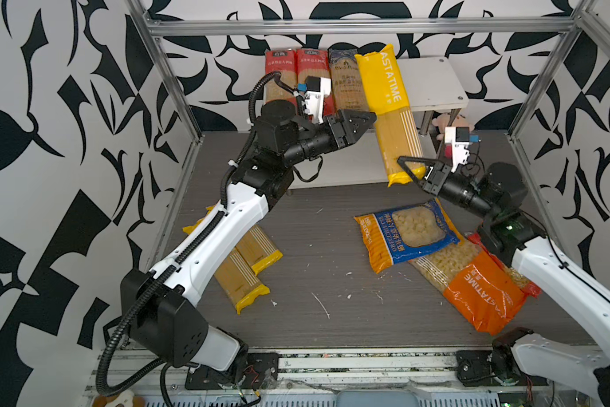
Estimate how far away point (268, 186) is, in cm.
53.0
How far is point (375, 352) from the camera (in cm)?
79.1
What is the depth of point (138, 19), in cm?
92.5
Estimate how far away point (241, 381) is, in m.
0.731
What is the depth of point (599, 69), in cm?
88.4
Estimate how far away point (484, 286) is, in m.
0.845
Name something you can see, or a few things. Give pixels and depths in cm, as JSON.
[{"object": "orange pasta bag", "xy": [479, 286], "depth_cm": 84.8}, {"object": "blue orange orecchiette bag", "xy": [391, 237], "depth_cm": 91.5}]
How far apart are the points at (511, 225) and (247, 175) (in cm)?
45.6
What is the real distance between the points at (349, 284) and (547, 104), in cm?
86.1
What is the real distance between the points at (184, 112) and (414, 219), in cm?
85.5
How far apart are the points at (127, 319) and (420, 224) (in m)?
0.722
